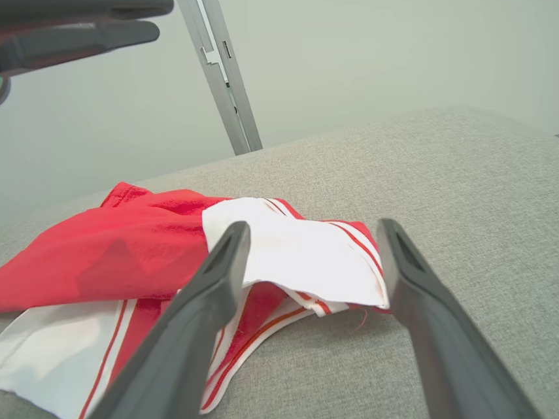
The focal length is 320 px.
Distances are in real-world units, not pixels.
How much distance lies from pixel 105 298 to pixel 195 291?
0.22 metres

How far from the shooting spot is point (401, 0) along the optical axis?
66.5 cm

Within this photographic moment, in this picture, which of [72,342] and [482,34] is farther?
[482,34]

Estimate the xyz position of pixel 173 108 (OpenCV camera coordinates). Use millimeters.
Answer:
(-243, -233, 756)

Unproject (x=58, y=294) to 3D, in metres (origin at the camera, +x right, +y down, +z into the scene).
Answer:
(-0.177, 0.068, 0.268)

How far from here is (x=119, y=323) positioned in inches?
10.30

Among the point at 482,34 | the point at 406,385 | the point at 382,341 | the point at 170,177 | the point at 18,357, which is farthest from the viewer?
the point at 482,34

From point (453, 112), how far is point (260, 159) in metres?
0.30

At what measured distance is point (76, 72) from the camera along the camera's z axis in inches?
27.70

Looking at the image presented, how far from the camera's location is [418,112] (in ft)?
1.68

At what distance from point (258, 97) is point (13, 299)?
2.022ft

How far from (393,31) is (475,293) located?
2.222ft

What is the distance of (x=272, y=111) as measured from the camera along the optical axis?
78.0 cm

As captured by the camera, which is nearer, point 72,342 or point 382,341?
point 382,341

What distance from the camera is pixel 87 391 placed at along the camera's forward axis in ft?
0.72

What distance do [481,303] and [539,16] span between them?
0.85 m

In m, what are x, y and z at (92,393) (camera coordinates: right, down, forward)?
(-0.122, 0.121, 0.217)

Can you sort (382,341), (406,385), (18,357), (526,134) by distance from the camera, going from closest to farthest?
(406,385)
(382,341)
(18,357)
(526,134)

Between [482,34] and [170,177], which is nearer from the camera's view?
[170,177]

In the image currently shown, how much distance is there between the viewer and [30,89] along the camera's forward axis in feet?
2.35

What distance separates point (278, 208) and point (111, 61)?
0.62m

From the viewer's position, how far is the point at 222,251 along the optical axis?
0.317ft

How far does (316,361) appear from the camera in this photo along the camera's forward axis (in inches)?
8.12
